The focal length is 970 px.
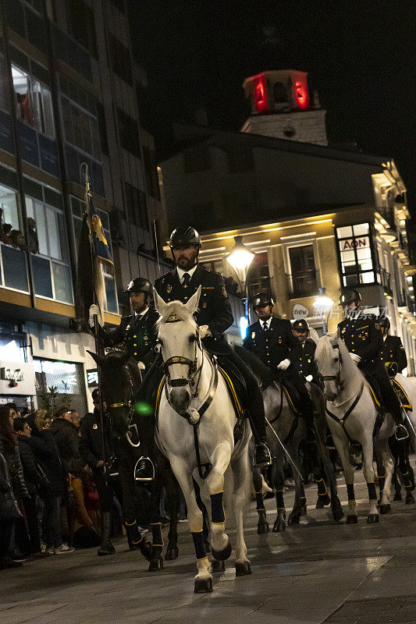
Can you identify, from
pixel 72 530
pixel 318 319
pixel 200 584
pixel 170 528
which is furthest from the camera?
pixel 318 319

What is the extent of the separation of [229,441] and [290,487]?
15680 mm

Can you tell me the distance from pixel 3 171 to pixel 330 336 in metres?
14.4

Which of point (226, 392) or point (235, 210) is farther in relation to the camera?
point (235, 210)

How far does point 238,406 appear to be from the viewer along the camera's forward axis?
32.0ft

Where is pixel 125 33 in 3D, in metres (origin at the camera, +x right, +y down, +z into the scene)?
(-3.33, -11.23, 38.88)

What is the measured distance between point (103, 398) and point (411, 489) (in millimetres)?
6462

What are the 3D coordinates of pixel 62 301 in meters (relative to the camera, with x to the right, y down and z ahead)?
(-4.25, -0.31, 28.14)

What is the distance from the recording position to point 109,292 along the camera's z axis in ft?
105

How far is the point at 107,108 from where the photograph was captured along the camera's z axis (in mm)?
35156

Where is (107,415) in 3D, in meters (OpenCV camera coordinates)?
(-1.36, 1.39, 13.02)

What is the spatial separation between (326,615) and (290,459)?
6.78 m

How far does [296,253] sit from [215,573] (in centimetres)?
4973

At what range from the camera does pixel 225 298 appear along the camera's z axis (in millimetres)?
9938

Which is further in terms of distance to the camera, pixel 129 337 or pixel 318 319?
pixel 318 319

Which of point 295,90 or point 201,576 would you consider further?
point 295,90

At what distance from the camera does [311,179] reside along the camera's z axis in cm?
6150

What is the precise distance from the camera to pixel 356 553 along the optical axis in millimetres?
9836

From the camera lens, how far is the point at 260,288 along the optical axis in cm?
5906

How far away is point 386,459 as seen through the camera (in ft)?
51.1

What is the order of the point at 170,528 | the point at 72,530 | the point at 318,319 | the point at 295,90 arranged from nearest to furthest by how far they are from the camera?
the point at 170,528 < the point at 72,530 < the point at 318,319 < the point at 295,90

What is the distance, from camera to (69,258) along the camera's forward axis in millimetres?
29047

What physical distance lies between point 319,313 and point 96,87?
26.3 meters
